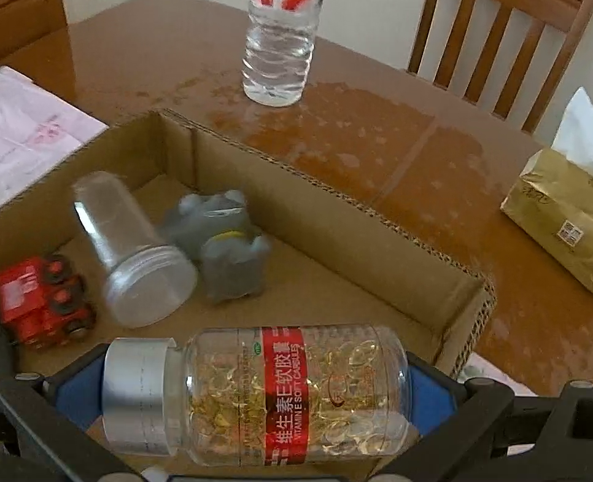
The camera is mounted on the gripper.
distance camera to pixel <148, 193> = 32 cm
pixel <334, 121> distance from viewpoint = 43 cm
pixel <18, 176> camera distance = 33 cm
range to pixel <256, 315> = 27 cm
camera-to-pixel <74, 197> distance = 27 cm
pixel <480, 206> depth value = 38 cm
